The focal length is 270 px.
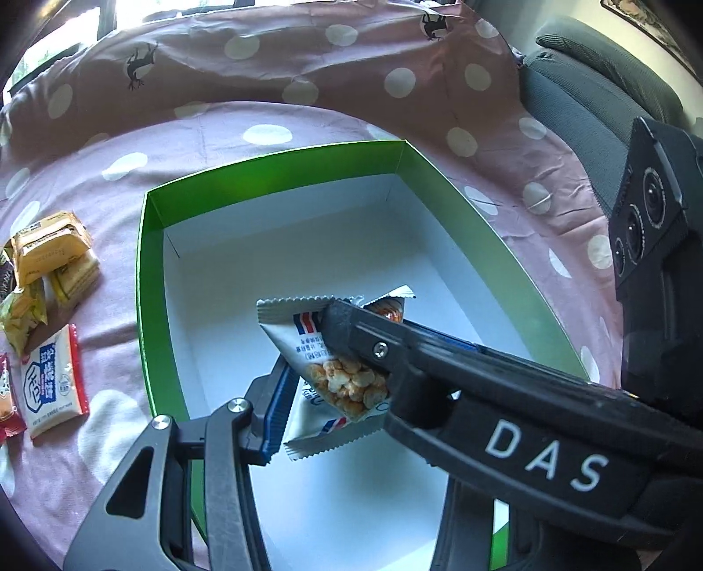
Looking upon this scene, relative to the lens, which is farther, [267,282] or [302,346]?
[267,282]

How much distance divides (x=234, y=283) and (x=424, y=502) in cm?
20.2

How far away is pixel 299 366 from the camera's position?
9.8cm

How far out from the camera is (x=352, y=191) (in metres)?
0.237

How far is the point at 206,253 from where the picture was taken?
0.624ft

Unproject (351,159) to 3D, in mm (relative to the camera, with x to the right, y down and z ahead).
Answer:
(-1, -109, 211)

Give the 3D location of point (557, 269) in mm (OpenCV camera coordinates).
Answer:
(342, -30, 353)

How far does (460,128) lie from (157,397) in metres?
0.626

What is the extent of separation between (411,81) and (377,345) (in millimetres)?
556

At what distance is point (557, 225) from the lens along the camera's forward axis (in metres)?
0.437

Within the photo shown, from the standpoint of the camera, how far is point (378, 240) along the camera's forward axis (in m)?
0.239

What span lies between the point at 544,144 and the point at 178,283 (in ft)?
2.256

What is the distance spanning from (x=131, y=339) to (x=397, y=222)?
0.251m

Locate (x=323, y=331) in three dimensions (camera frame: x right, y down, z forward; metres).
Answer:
(-0.011, 0.018, 0.105)

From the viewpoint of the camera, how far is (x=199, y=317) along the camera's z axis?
164 mm

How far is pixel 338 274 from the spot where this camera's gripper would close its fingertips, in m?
0.092

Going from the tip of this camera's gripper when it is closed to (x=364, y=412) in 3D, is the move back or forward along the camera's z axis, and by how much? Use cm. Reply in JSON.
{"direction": "back", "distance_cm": 3.1}

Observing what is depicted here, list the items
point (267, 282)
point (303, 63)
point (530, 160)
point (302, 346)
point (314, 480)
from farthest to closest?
point (530, 160)
point (303, 63)
point (267, 282)
point (314, 480)
point (302, 346)

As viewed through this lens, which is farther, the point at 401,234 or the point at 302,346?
the point at 401,234

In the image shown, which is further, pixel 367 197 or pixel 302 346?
pixel 367 197

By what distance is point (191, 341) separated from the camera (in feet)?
0.506

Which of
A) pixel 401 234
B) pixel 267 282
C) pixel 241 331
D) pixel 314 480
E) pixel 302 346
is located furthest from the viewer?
pixel 401 234

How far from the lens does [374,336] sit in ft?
0.274

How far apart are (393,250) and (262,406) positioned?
0.185 metres

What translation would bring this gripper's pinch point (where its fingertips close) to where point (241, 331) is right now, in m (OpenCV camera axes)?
(-0.074, -0.005, 0.037)

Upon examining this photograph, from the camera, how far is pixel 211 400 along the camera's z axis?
13.7 centimetres

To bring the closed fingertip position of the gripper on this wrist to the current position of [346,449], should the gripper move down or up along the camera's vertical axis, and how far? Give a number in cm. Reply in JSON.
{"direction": "down", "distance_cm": 6.2}
